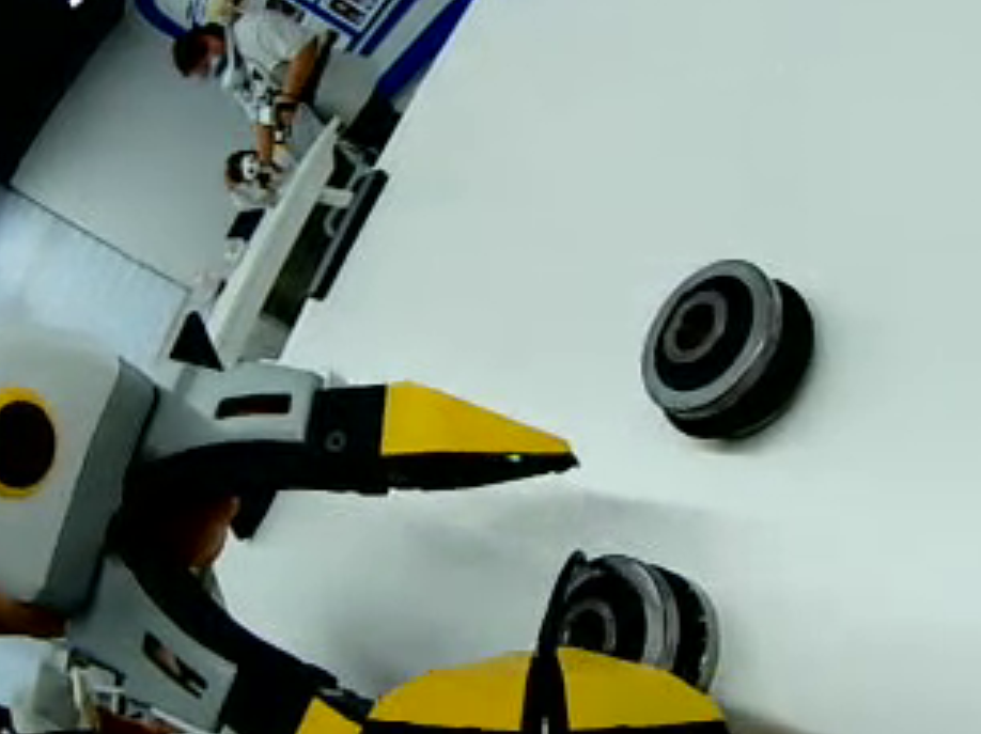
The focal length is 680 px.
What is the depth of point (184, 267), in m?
3.756
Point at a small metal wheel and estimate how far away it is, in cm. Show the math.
Pixel: (735, 334)
Edge pixels: (667, 412), (789, 290)
Span in pixels = √((789 - 667)² + (412 - 290)²) = 173 px
Actual span ≈ 4.0 cm
Distance from the camera = focal length · actual span / span in pixels = 680 · 4.0 / 173 = 15.7 cm
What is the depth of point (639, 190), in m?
0.255
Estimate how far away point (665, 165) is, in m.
0.250
